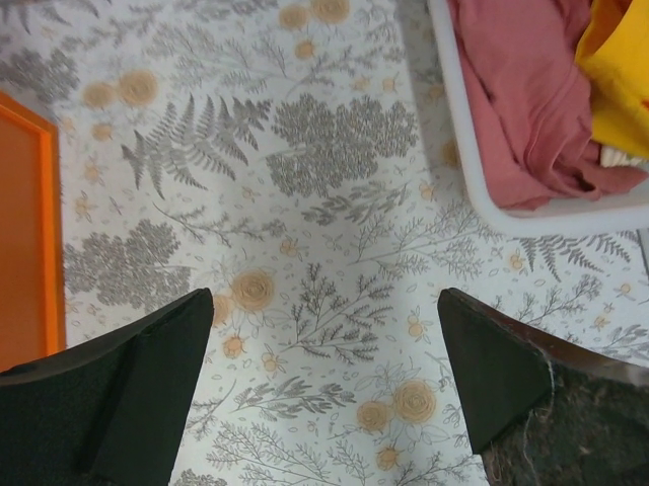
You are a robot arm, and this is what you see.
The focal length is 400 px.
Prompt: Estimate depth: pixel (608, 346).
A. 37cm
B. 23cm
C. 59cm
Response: A

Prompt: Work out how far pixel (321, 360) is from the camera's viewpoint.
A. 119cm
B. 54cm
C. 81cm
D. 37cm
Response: D

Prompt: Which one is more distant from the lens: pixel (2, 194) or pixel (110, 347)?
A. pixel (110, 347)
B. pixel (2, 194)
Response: B

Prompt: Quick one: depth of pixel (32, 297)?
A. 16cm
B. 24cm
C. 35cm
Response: C

